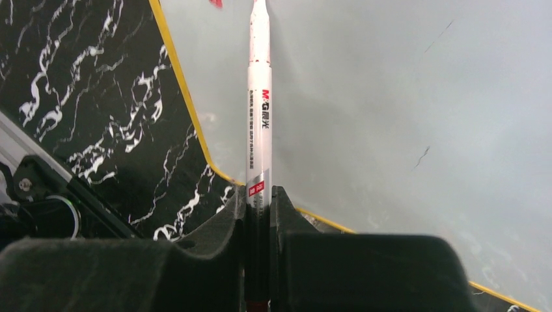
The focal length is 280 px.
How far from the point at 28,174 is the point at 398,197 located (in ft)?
1.479

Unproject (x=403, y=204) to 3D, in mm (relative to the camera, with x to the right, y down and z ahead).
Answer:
(88, 31, 194)

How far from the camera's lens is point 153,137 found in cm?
33.5

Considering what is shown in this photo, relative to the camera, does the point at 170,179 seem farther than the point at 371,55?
Yes

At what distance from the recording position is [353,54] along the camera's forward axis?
11.6 cm

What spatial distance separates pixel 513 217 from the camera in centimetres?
16.2

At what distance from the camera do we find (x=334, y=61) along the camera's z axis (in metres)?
0.122

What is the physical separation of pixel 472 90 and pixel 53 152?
1.481 ft

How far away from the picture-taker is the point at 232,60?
0.489 ft

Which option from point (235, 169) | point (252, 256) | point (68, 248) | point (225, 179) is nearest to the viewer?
point (68, 248)

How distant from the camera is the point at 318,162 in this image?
0.632ft

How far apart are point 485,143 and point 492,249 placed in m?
0.121

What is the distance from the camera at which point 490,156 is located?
0.426 ft

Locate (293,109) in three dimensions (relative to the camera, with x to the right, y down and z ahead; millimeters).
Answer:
(10, -28, 157)

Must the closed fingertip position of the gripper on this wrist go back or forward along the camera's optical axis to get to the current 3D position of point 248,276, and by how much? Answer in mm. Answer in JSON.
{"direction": "back", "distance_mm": 59}

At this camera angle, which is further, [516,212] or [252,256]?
[516,212]

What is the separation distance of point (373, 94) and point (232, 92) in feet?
0.277

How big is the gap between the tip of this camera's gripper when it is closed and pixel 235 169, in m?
0.124

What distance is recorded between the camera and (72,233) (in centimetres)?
33.9

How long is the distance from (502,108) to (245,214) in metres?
0.107

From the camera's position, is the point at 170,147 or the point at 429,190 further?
the point at 170,147

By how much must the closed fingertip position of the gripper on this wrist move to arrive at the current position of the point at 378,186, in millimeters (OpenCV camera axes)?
(76, 1, 40)

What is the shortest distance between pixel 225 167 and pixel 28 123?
0.304 m

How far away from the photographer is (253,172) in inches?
4.25

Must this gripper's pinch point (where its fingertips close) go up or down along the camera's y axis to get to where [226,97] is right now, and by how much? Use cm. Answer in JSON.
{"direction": "up", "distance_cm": 5.7}

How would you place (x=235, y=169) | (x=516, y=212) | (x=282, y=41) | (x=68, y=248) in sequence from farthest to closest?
(x=235, y=169) → (x=516, y=212) → (x=282, y=41) → (x=68, y=248)

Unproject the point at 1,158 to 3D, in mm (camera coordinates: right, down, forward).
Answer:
(-382, -1, 388)
